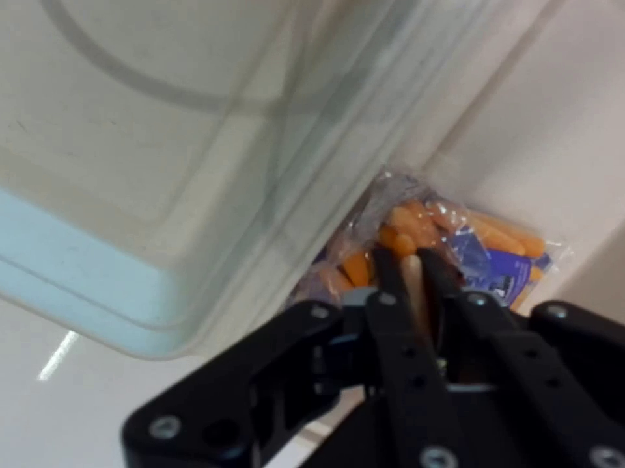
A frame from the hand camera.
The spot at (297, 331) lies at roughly 11.2 centimetres from the camera.
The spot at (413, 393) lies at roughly 8.4 centimetres from the camera.
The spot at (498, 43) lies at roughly 17.2 centimetres from the camera.
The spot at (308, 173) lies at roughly 14.8 centimetres from the camera.
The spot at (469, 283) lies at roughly 16.8 centimetres from the camera.
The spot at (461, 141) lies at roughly 18.6 centimetres from the camera.
